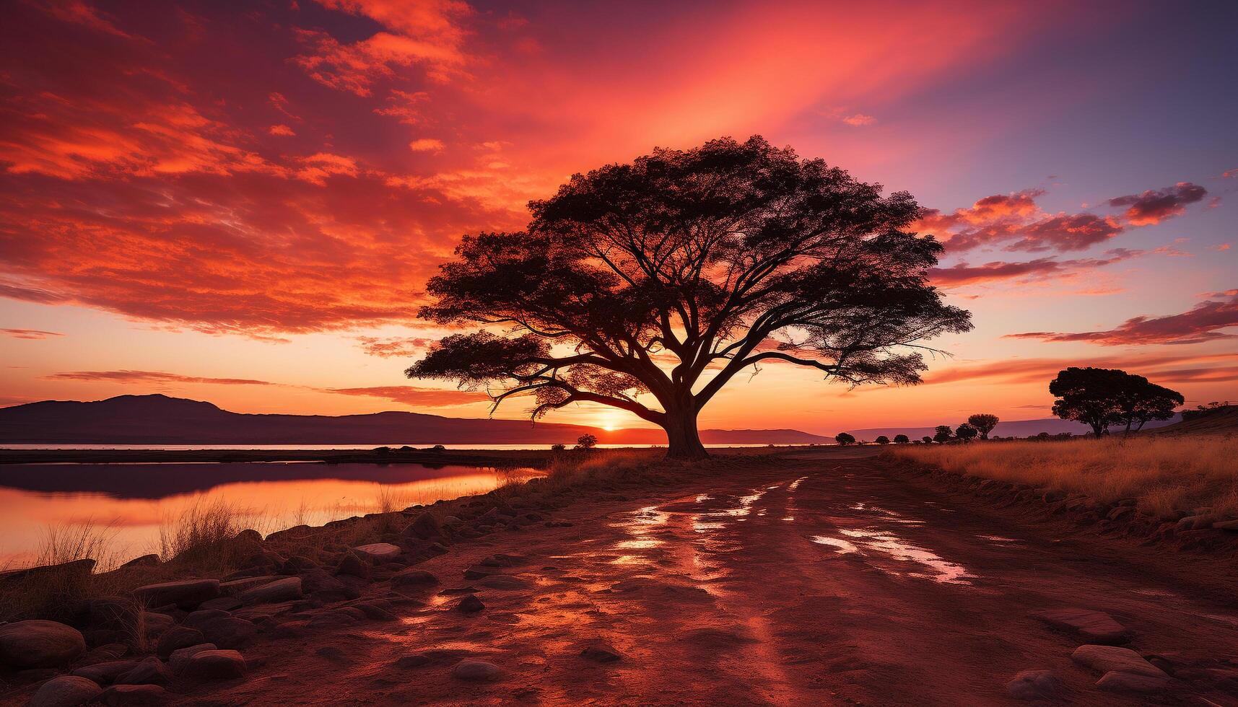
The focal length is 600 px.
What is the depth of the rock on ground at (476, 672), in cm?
377.0
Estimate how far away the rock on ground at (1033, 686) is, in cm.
349.8
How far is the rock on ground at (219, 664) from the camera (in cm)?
385.2
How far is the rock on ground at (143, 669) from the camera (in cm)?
373.8
